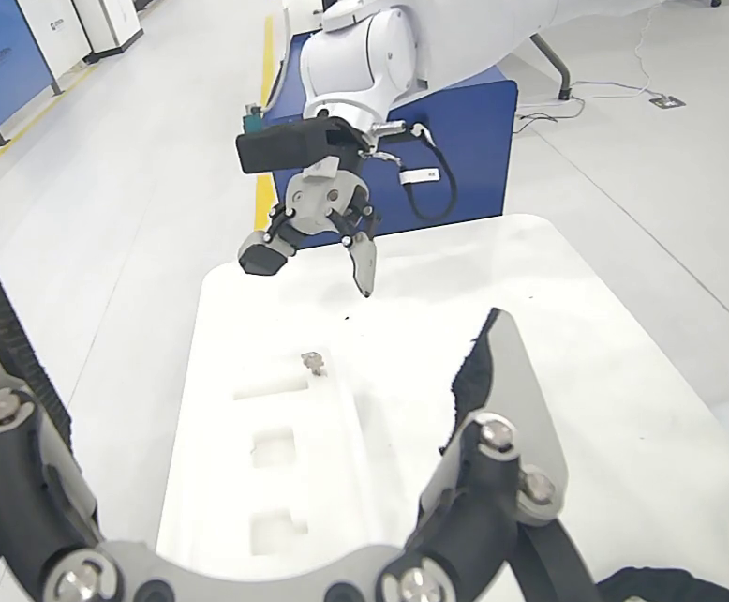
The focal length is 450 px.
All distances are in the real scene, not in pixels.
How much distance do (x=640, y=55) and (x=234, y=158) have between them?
247.1cm

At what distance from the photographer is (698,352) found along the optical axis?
54.05 inches

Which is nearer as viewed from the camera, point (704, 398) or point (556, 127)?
point (704, 398)

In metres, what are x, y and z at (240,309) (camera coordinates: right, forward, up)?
(-0.200, 0.717, -0.015)

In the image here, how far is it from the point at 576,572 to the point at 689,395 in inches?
22.53

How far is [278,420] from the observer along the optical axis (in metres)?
0.53

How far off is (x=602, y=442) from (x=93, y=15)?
6768mm

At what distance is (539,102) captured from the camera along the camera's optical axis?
2610 millimetres

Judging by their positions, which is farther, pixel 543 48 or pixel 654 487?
pixel 543 48

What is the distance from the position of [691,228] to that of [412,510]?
1.72m

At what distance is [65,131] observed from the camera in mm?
3293

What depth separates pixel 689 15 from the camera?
11.087 ft

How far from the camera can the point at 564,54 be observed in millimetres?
3065

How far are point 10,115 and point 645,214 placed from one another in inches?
187.42

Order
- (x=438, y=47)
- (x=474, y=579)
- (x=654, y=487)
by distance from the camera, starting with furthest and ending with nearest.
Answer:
(x=654, y=487)
(x=438, y=47)
(x=474, y=579)

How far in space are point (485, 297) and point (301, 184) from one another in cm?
37.3

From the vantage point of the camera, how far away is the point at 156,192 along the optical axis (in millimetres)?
2312

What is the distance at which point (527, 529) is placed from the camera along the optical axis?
0.09 metres

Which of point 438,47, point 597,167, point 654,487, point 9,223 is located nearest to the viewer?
point 438,47

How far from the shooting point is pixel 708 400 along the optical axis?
126.3cm

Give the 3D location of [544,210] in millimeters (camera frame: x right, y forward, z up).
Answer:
(678, 1901, 348)

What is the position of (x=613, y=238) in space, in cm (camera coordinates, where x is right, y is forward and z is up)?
(84.3, 175.1, 21.7)

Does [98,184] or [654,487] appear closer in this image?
[654,487]
